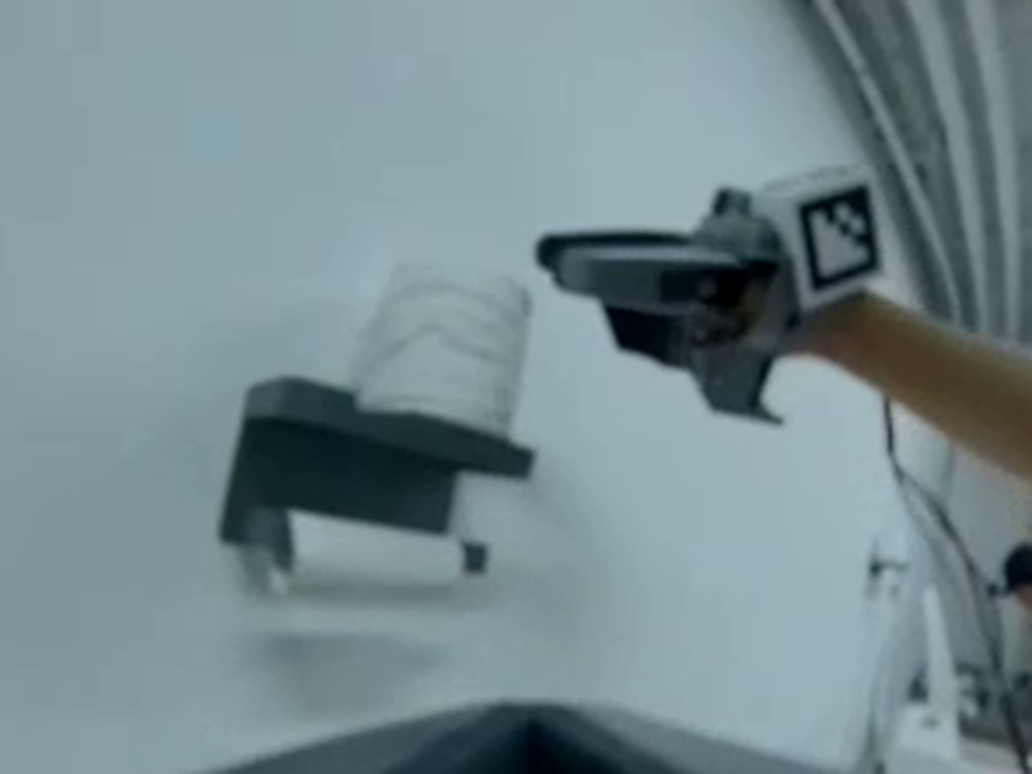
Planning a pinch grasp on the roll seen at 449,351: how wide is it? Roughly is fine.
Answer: 0.10m
